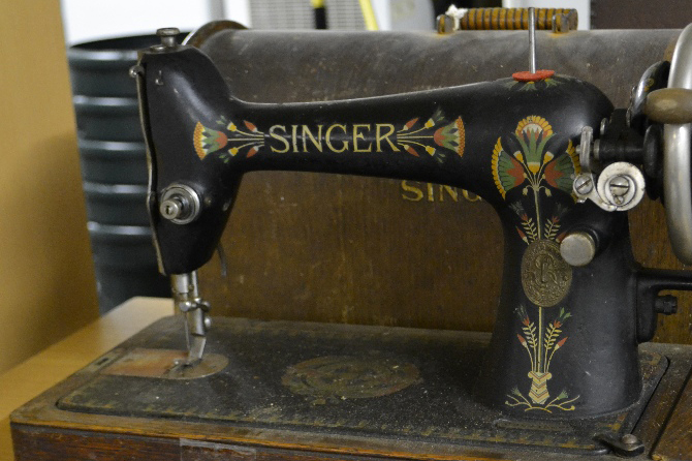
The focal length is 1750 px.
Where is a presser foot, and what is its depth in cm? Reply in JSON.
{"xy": [191, 315], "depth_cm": 109.7}
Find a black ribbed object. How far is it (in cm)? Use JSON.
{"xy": [114, 167], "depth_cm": 148.1}
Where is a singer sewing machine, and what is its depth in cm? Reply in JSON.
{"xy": [447, 398], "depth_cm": 101.9}
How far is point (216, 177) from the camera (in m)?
1.039
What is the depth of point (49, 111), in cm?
129.5
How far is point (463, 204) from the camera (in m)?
1.167
